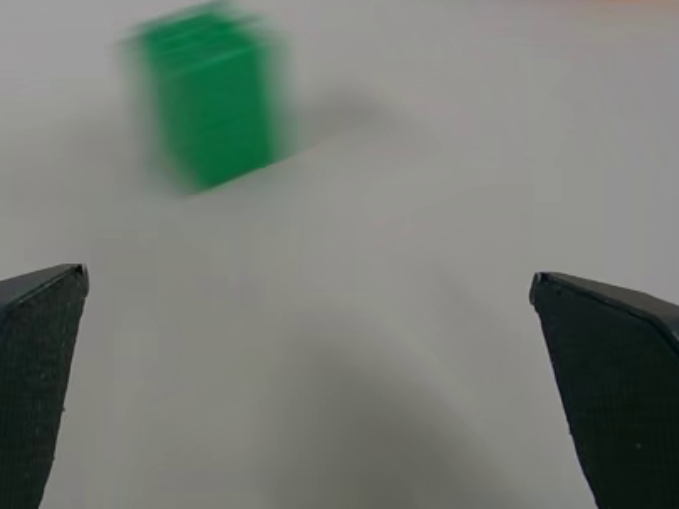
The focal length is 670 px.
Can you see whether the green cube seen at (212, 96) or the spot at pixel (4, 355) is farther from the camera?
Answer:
The green cube seen at (212, 96)
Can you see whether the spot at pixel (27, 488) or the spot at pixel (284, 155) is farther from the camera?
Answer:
The spot at pixel (284, 155)
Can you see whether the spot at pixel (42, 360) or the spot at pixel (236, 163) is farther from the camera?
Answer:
The spot at pixel (236, 163)
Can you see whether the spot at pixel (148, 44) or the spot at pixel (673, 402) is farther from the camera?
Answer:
The spot at pixel (148, 44)
